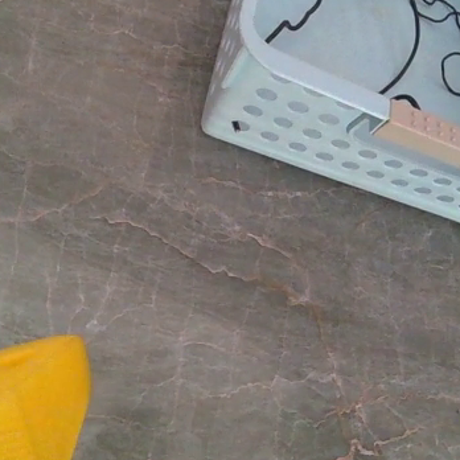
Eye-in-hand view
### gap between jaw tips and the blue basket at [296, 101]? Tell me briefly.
Looks like 13.2 cm.

